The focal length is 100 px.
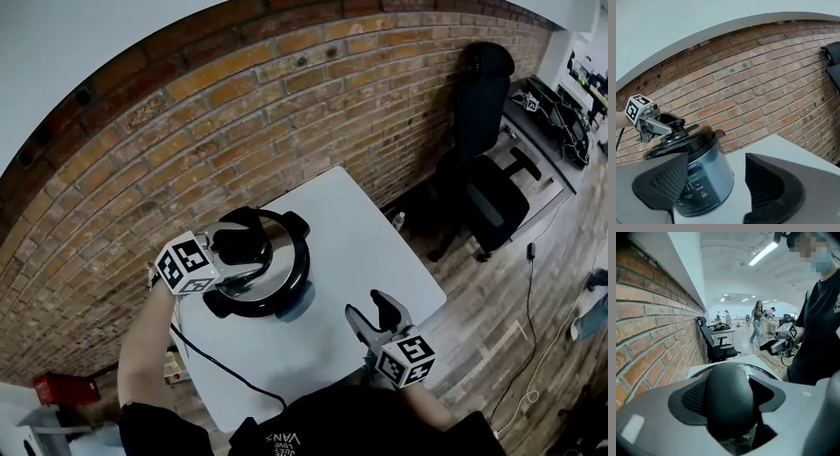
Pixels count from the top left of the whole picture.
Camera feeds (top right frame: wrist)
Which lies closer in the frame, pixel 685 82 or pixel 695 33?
pixel 695 33

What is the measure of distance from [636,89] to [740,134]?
781 mm

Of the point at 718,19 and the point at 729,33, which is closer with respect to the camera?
the point at 718,19

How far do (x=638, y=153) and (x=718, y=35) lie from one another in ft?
3.284

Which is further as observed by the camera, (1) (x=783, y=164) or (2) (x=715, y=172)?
(2) (x=715, y=172)

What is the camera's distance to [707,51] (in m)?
0.541

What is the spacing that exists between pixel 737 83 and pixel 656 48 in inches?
19.42

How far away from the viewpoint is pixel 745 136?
0.576 m

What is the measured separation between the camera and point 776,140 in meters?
0.506

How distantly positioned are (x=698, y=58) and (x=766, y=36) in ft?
1.598

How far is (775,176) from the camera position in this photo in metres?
0.074

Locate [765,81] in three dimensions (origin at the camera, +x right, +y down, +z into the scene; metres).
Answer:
(0.227, -0.182, 0.569)

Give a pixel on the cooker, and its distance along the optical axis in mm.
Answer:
(701,180), 192 mm

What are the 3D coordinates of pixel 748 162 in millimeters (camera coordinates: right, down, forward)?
(25, 61, 112)

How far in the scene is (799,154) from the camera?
12.81 inches

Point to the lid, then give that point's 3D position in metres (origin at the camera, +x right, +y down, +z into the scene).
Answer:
[684,138], at (-0.112, 0.069, 0.236)

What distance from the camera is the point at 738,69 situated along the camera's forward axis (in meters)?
0.557

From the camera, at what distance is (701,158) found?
214 millimetres

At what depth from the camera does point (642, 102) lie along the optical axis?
247mm
